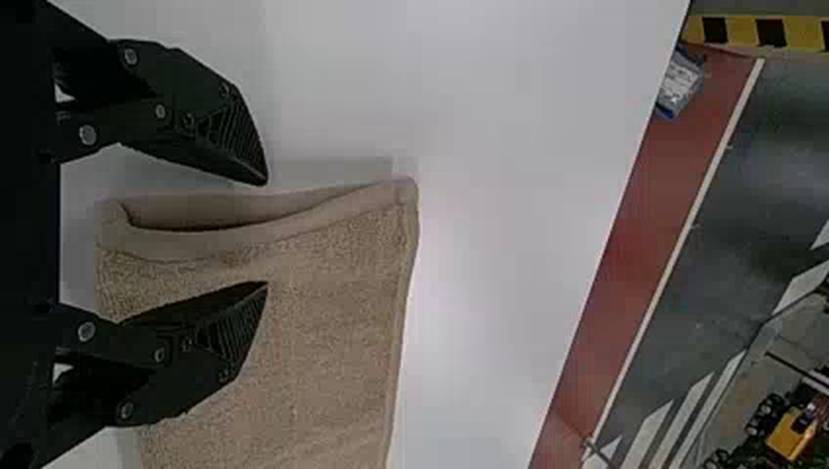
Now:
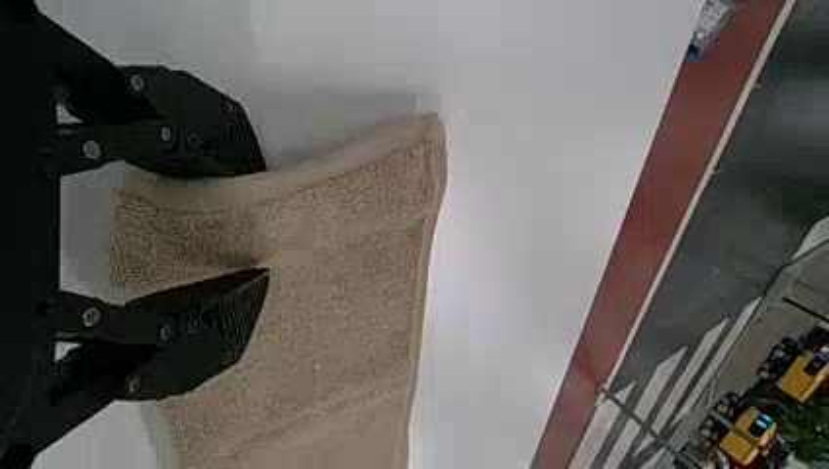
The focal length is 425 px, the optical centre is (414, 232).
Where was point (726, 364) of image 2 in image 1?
[713, 420]
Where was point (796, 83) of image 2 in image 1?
[764, 146]
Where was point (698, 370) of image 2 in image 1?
[685, 425]
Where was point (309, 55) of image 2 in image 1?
[300, 127]
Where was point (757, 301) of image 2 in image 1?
[740, 356]
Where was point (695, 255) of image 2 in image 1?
[677, 307]
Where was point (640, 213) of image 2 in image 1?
[622, 265]
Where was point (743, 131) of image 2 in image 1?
[718, 189]
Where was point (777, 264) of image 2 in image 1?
[757, 320]
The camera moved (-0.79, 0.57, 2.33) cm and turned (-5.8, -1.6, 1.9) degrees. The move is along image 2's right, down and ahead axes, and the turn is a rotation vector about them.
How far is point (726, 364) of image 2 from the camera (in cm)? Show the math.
Same point in image 1: (713, 420)
Lens distortion: small
With the camera's turn undone = (713, 420) rotated by (5.8, 1.6, -1.9) degrees = (725, 364)
Parallax in x = 725 - 726 = -1 px, too small to triangulate
Depth ≈ 587.7 cm
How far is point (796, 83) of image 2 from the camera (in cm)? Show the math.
Same point in image 1: (764, 146)
Lens distortion: small
With the camera's turn undone = (764, 146) rotated by (5.8, 1.6, -1.9) degrees = (791, 85)
Parallax in x = 791 - 796 = -5 px, too small to triangulate
Depth ≈ 269.7 cm
